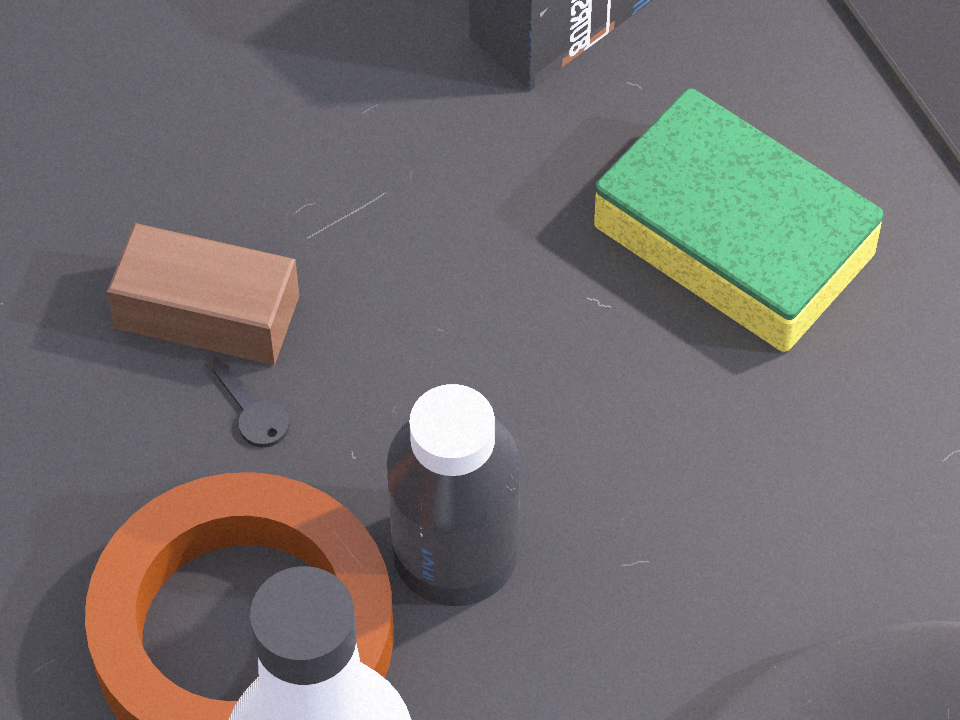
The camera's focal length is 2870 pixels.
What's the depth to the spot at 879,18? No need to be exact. 1.22 metres
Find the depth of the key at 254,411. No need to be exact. 1.13 metres
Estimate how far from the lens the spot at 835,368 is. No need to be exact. 1.14 metres
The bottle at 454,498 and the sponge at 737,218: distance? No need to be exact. 0.19 metres
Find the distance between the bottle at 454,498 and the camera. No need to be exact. 1.02 metres
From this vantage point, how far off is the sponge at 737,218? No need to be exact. 1.14 metres
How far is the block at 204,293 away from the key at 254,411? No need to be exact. 0.05 metres
